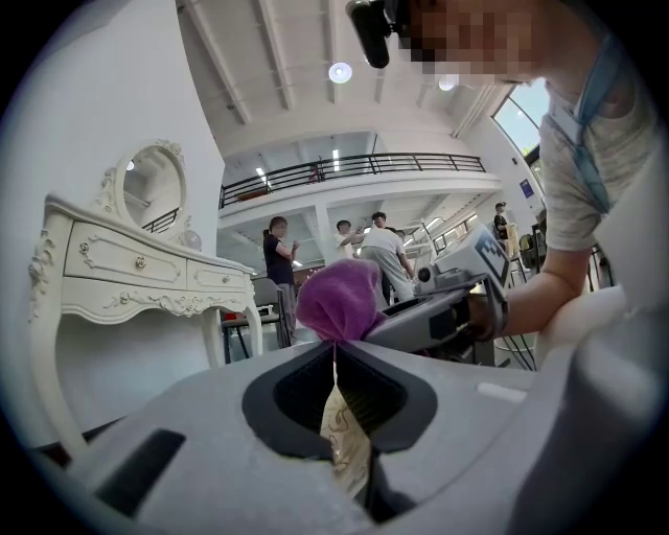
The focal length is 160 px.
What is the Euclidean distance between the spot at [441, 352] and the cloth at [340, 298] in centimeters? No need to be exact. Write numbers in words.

twelve centimetres

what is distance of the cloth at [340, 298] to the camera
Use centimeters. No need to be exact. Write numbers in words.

ten centimetres

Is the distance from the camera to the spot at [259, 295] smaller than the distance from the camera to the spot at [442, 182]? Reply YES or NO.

YES

